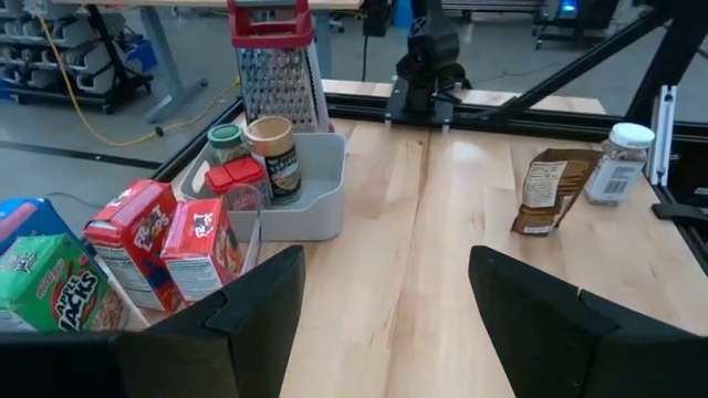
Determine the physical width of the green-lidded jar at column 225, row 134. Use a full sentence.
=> For the green-lidded jar at column 225, row 134, the width is 0.038 m.
